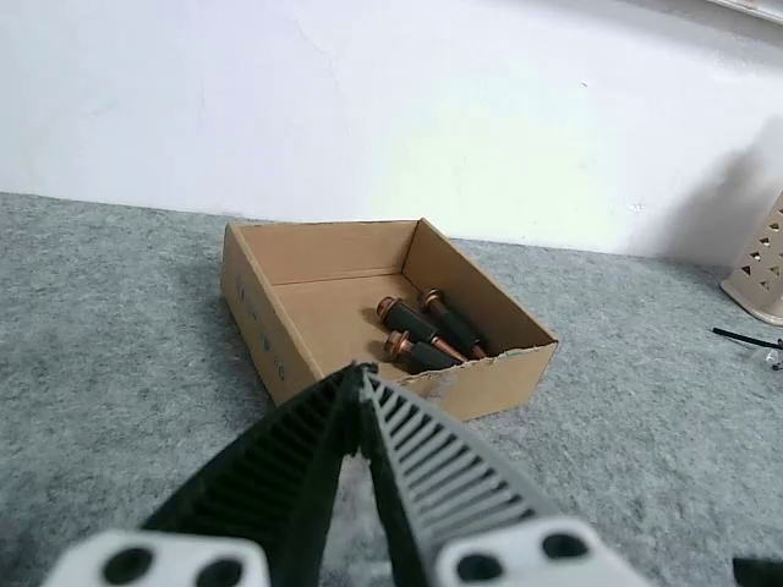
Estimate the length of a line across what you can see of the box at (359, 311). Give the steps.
True size ≈ 19.3 cm
Edge pixels: (226, 300), (544, 328)
Size in the image = √((544 - 226)² + (328 - 300)²) = 319 px
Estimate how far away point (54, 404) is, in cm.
25.8
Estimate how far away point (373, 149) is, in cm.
45.8
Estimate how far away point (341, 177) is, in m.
0.465
